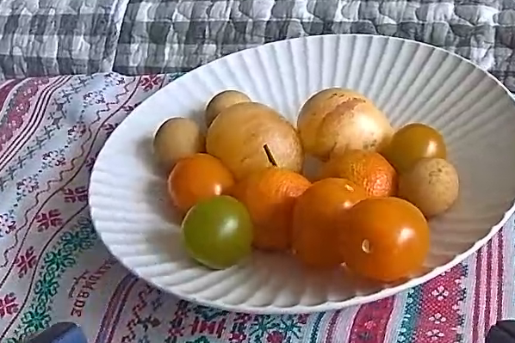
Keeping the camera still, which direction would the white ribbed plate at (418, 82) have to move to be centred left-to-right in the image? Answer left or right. left
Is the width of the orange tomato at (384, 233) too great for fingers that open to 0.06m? No
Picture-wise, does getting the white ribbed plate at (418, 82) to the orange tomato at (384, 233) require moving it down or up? down
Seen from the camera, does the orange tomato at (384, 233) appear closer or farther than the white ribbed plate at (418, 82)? closer
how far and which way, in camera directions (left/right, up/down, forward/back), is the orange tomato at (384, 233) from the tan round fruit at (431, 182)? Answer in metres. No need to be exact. left by 0.03 / down by 0.02 / back by 0.04
